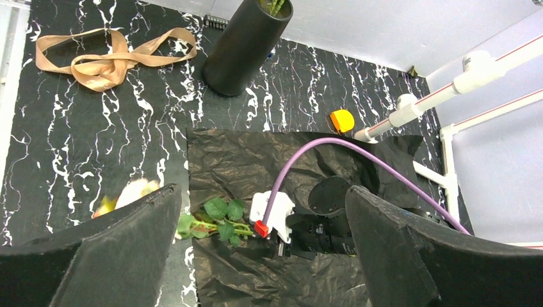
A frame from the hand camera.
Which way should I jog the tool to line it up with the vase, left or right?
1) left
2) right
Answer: 1
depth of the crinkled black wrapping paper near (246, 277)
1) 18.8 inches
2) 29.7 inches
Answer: 1
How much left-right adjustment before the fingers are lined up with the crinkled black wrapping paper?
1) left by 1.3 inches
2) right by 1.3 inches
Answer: 1
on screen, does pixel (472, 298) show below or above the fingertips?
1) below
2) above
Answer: 1
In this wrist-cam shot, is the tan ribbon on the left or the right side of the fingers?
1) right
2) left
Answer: 2
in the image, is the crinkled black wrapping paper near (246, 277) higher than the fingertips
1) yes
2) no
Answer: 2
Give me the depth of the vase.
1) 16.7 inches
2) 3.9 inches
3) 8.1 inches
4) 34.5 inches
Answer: 1
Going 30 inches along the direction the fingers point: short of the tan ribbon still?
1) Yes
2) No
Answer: 2
